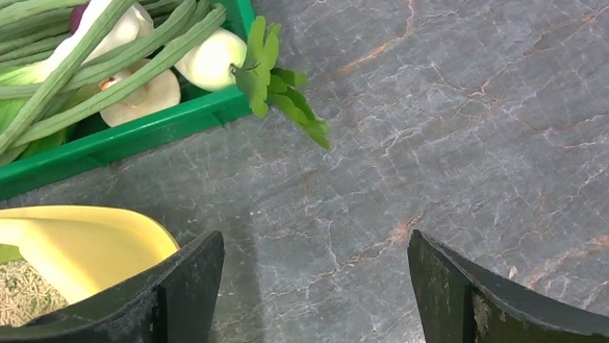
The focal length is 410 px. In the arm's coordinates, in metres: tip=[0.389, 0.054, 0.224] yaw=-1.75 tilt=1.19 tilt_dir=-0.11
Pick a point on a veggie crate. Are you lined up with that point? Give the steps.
Veggie crate: at (96, 145)
Going straight down, the gripper lands at: (352, 285)
Gap right in the image ≈ -0.211 m
Gap up in the image ≈ 0.115 m
Image right, in the arm's axes = (cos(yaw), sin(yaw)) = (cos(-1.75), sin(-1.75)) = (-0.178, -0.984)
Image up, in the arm's axes = (-sin(yaw), cos(yaw)) = (0.984, -0.178)
Move = gap right × image right + gap up × image up = -0.211 × (-0.178, -0.984) + 0.115 × (0.984, -0.178) = (0.151, 0.187) m
Target = tip + move = (0.389, 0.054) + (0.151, 0.187) = (0.540, 0.241) m
Length of the move = √(0.151² + 0.187²) = 0.240 m
Lined up (within 0.02 m)? 0.240 ≥ 0.02, so no
